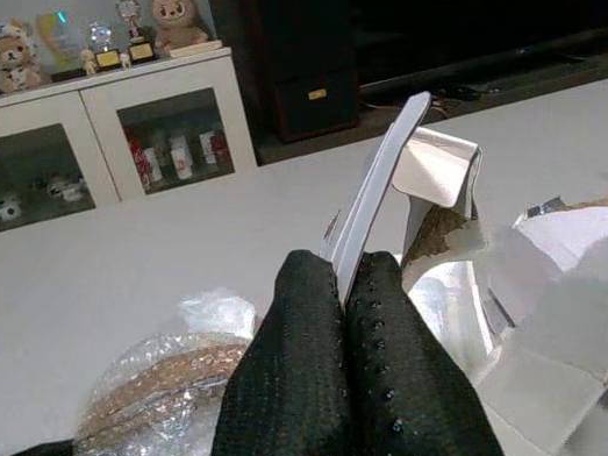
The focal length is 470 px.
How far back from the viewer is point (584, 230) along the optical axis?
0.991ft

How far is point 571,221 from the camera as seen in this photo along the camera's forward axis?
312mm

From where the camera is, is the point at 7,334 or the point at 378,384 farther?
the point at 7,334

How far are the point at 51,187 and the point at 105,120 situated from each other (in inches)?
8.69

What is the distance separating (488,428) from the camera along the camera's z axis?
0.061 meters

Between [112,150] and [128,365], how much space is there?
3.134 ft

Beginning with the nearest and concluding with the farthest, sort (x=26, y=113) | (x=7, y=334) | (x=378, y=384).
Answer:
(x=378, y=384) < (x=7, y=334) < (x=26, y=113)

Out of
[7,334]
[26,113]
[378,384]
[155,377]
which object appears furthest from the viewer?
[26,113]

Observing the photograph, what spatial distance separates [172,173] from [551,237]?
41.34 inches

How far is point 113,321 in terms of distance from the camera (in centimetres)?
42.9

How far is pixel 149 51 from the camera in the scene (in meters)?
1.285

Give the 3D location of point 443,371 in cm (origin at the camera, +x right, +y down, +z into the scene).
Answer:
(1.9, 1.9, 6.3)

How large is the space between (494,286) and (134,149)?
1.026m

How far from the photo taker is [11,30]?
1.228 meters

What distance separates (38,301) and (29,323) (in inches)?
1.68

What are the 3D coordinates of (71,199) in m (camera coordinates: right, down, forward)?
(-0.580, -0.071, 1.173)

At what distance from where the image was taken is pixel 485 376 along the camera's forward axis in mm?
252

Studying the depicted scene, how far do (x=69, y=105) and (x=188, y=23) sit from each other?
42.4 cm

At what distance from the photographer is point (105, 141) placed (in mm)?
1126

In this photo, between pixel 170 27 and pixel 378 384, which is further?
pixel 170 27

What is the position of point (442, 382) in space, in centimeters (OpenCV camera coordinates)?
(1.8, 2.0, 6.2)

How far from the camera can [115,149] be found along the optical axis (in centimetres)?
113.6

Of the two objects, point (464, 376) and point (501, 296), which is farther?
point (501, 296)
